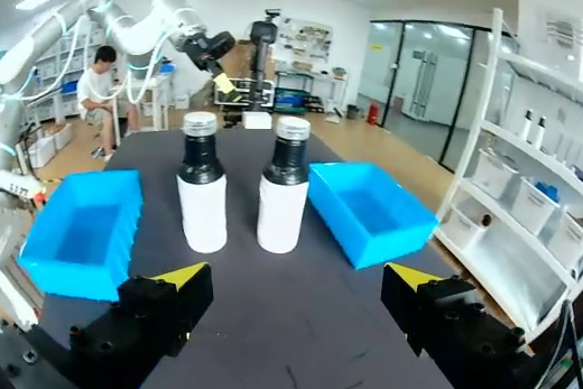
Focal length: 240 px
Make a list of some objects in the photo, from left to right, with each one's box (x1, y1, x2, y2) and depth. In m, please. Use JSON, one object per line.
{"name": "white box", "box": [174, 95, 189, 110], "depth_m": 3.511}
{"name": "black and white bottle", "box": [177, 112, 228, 253], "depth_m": 0.257}
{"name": "white box", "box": [242, 111, 272, 129], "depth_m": 2.548}
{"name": "black and white bottle", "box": [257, 117, 311, 253], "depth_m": 0.292}
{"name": "blue plastic bin", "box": [309, 163, 437, 269], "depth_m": 0.472}
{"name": "red fire extinguisher", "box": [367, 103, 379, 124], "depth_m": 4.403}
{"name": "white storage bin", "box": [441, 206, 488, 249], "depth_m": 1.288}
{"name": "white storage bin", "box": [471, 149, 518, 200], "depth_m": 1.128}

